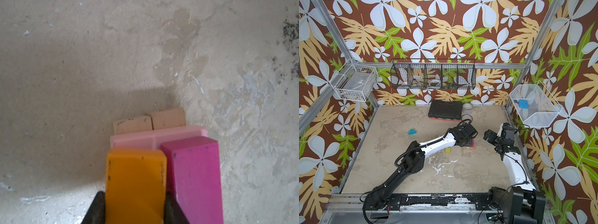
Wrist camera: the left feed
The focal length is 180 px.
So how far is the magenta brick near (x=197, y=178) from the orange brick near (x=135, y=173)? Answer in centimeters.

Around 3.6 cm, point to point.

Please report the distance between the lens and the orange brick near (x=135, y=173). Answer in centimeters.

Around 8.6 cm.

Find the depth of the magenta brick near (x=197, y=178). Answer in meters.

About 0.100 m from the camera.

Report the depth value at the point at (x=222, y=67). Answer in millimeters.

It's roughly 156 mm from the lens.

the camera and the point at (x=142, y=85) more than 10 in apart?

No

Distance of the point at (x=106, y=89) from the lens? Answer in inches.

Close to 4.9 in.

